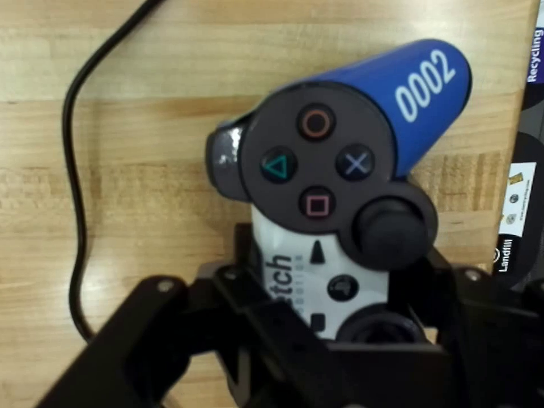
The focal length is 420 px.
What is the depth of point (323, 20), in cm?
16.2
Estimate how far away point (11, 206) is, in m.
0.178
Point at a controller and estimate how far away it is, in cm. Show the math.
Location: (312, 159)
Endpoints: (315, 75), (411, 263)
Size in pixels = √((411 - 315)² + (263 - 75)²) = 211 px
Real size ≈ 6.5 cm
Distance = focal length · real size / size in pixels = 420 · 6.5 / 211 = 12.9 cm
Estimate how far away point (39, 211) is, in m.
0.180
